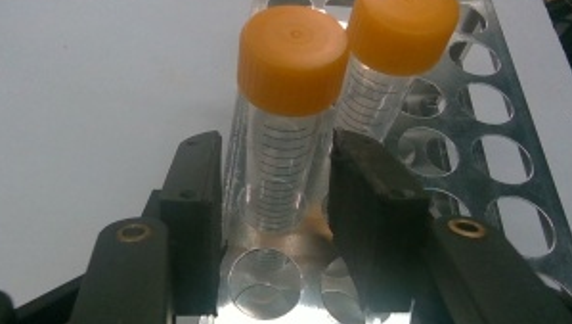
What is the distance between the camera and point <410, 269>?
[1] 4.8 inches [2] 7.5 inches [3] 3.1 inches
[3]
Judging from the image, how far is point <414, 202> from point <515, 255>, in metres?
0.017 metres
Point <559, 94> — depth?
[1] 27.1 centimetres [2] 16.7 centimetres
[1]
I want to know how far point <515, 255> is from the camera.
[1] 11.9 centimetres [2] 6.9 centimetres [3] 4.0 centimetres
[2]
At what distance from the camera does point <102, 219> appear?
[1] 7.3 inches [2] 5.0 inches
[1]
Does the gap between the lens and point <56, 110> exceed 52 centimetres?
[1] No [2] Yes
[1]
